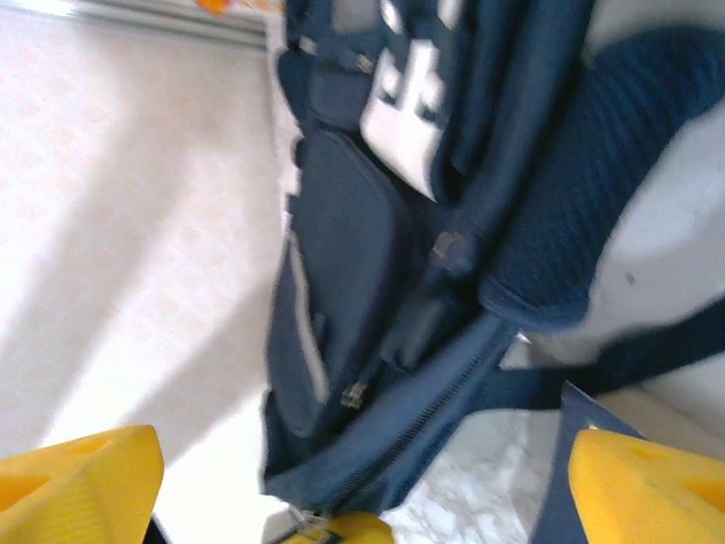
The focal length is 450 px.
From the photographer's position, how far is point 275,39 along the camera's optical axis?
62.2cm

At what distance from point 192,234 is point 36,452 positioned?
607 mm

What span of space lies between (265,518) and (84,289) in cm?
41.4

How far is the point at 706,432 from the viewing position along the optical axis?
0.576ft

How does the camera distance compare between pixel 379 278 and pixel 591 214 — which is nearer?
pixel 591 214

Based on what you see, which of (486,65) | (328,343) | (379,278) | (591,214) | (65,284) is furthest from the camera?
(65,284)

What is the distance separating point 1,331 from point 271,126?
0.454 meters

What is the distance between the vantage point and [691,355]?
0.178 meters

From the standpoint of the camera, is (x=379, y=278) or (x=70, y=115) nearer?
(x=379, y=278)

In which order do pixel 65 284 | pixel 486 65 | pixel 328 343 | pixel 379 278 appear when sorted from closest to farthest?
pixel 486 65 < pixel 379 278 < pixel 328 343 < pixel 65 284

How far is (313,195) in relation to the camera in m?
0.337

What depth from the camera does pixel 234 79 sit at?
27.50 inches

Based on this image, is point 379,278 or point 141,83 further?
point 141,83

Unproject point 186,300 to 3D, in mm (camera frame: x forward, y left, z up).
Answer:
(635, 248, -40)

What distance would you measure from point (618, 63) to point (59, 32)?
0.713m

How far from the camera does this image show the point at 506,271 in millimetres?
128

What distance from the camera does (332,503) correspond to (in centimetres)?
19.0

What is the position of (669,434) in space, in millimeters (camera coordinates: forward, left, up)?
(181, -125, -66)

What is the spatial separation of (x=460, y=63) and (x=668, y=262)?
4.69 inches

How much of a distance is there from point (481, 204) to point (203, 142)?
61.1 centimetres

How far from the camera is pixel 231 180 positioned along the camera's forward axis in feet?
2.233

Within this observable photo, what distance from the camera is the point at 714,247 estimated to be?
0.172m

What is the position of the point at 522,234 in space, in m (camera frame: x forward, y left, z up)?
(0.130, -0.046, 0.011)
